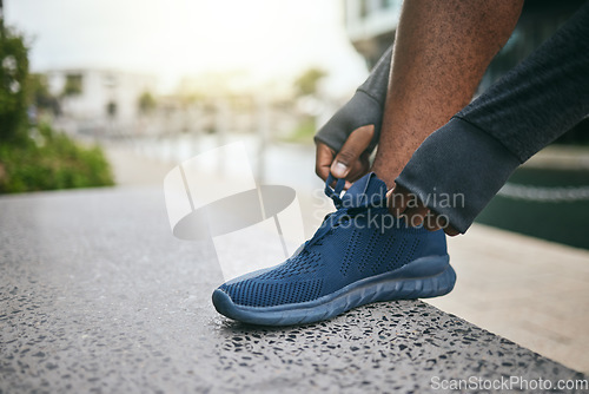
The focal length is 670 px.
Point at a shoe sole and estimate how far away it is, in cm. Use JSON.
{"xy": [351, 295], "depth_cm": 78.6}
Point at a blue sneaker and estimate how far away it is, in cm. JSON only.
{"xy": [344, 266], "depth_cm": 77.7}
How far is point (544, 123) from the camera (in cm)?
64.9
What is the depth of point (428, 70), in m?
0.837
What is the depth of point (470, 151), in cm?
66.6
